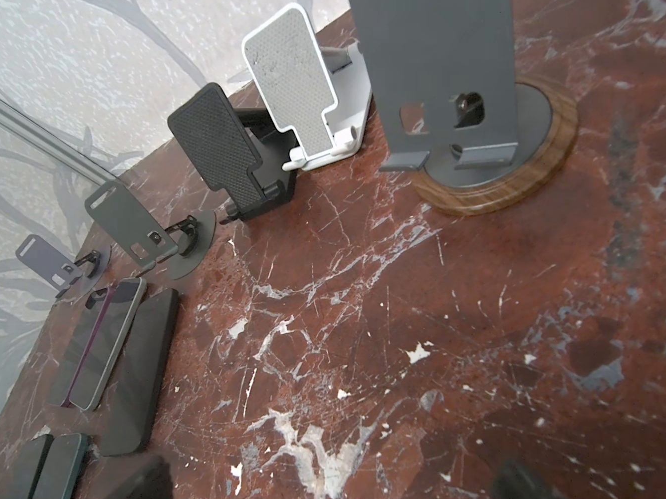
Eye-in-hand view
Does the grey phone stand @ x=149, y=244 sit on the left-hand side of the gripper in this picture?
yes

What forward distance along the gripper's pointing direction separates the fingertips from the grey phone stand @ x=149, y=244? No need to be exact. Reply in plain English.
Looks like 261 mm.

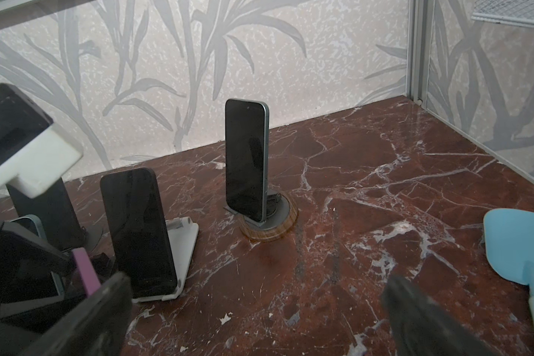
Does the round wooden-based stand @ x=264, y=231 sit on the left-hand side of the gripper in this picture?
no

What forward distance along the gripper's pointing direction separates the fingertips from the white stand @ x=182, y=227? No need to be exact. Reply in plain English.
Looks like 237 mm.

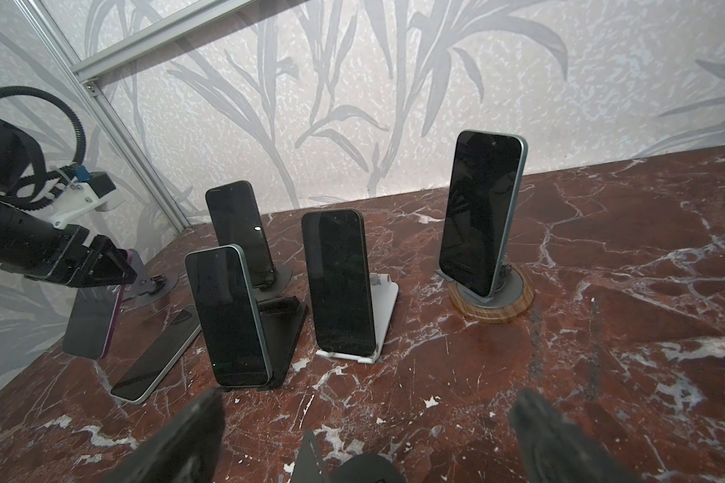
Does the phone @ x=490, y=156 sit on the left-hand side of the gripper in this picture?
no

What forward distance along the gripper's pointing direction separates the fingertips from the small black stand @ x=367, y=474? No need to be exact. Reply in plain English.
Looks like 72 mm.

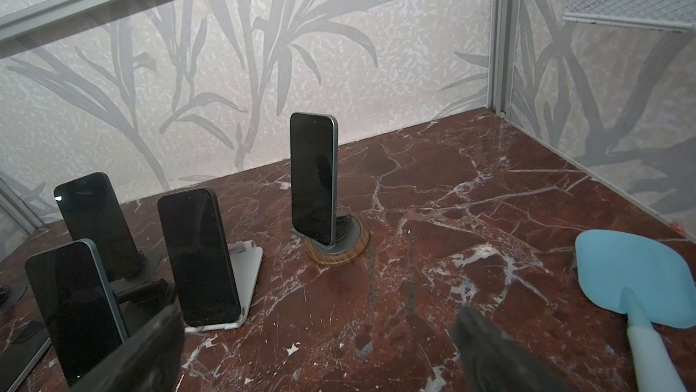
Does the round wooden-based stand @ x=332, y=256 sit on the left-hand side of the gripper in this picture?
no

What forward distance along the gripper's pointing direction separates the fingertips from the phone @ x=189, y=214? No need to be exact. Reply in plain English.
Looks like 187 mm.

